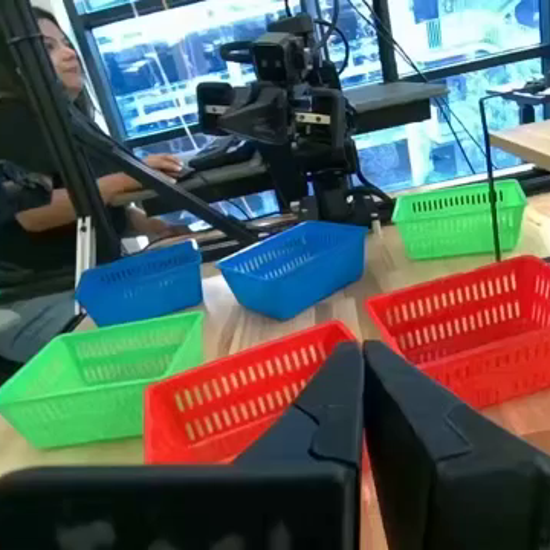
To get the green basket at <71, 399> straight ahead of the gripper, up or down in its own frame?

down

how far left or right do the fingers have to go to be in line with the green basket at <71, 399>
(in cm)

left 19.9

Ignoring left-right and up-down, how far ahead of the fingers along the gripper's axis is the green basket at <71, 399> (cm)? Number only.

22.5

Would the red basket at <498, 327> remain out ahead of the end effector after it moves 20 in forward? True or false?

False.

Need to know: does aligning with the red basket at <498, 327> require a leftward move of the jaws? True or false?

False.

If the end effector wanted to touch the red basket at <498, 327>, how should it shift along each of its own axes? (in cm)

right 14.9 / down 13.6 / forward 29.2

